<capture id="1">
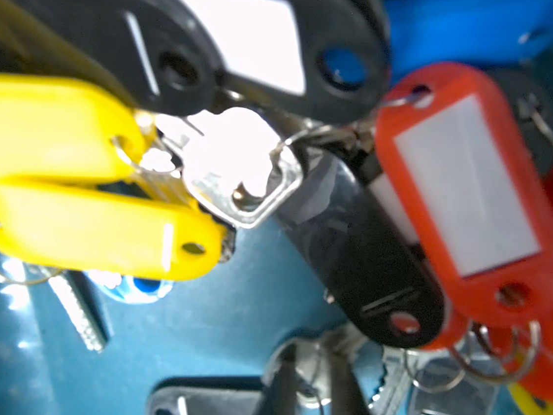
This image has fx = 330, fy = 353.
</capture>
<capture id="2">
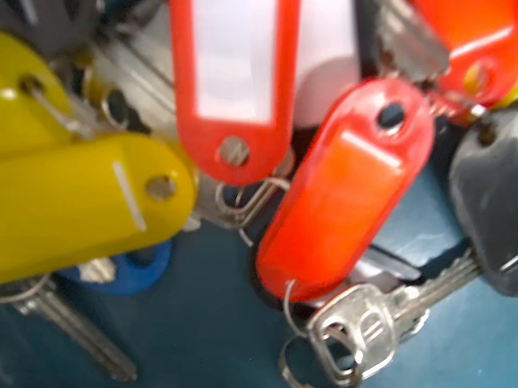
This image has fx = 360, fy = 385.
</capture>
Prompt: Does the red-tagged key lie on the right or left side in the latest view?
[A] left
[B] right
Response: [B]

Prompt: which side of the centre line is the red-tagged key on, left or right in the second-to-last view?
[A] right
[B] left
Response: [A]

